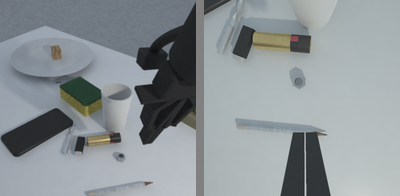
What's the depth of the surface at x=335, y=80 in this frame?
0.212 m

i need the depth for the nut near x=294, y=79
0.207 m

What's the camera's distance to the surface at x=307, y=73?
0.214 m

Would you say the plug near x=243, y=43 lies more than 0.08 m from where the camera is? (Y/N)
Y

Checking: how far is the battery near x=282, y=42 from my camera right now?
0.195 m

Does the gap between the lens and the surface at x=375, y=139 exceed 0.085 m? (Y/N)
Y

